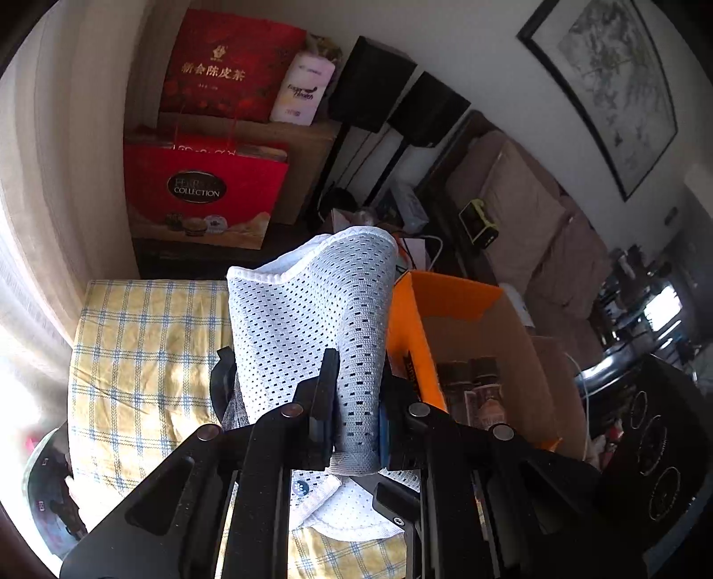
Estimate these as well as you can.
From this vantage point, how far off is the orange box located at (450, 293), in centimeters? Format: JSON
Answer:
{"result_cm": 41.5}
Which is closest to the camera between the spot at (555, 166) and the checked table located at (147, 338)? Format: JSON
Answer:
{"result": "checked table located at (147, 338)"}
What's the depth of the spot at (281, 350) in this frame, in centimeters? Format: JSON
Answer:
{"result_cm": 12.8}
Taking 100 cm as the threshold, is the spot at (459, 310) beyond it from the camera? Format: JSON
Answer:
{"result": false}
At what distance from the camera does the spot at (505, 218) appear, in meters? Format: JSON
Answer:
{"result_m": 0.856}
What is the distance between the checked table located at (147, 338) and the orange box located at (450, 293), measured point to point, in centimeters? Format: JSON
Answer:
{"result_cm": 42.1}
